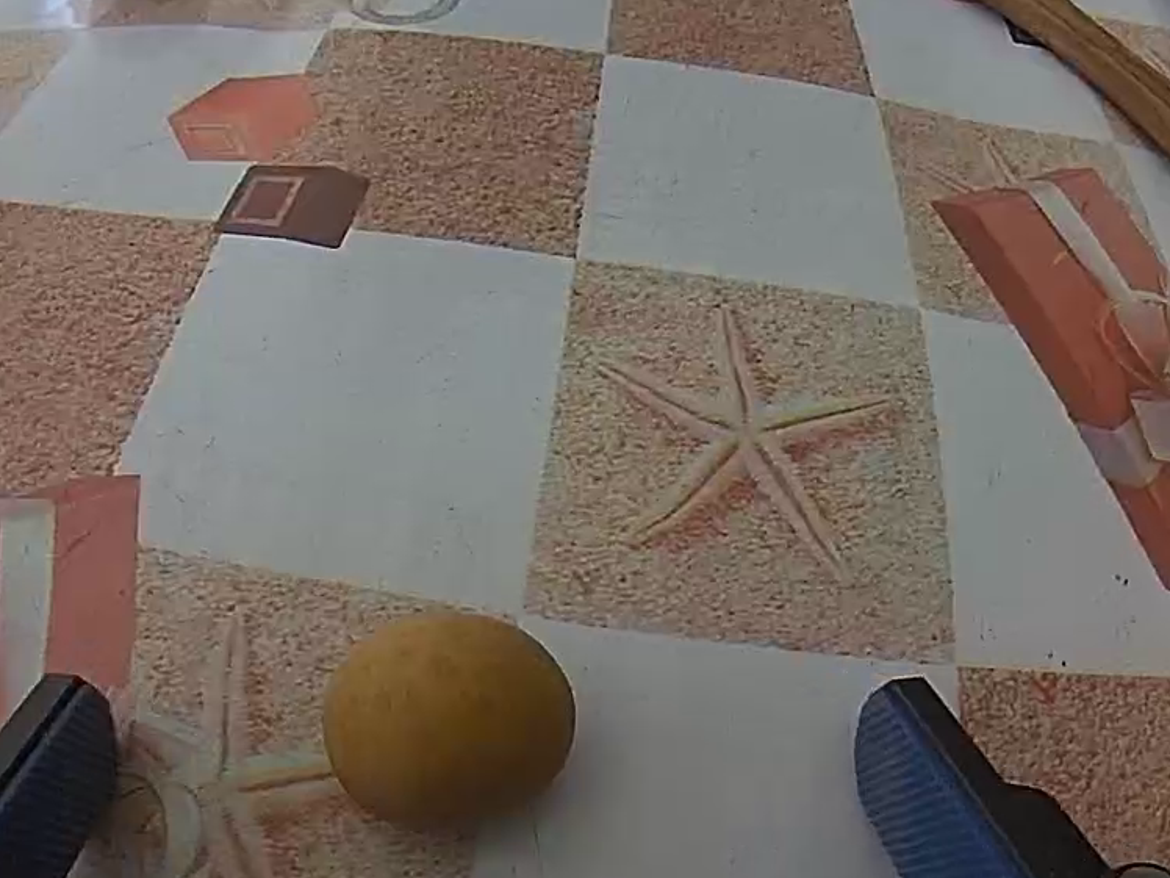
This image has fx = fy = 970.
Does the width of the round yellow fruit at (451, 719) exceed 1.2 centimeters?
(a) No (b) Yes
b
What depth would a depth sensor at the camera report for the round yellow fruit at (451, 719)?
(a) 9.8 centimeters (b) 21.3 centimeters
a
